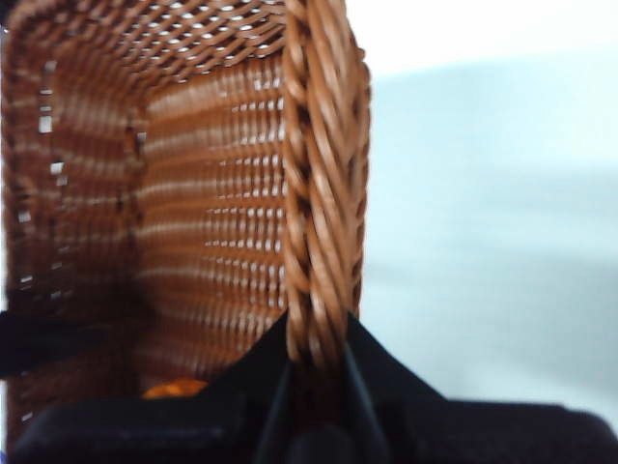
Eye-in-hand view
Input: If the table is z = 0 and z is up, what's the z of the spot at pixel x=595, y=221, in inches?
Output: About 0.0 inches
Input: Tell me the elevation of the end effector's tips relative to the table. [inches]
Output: About 6.4 inches
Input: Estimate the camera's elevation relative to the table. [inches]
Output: About 11.1 inches
